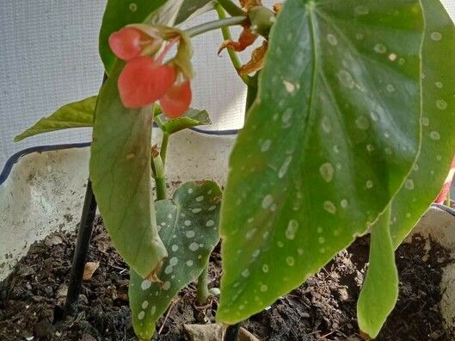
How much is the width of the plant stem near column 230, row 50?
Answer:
5 mm
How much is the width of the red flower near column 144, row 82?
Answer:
22 mm
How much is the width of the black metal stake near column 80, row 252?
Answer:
7 mm
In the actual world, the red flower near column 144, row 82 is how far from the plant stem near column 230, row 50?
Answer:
116 mm
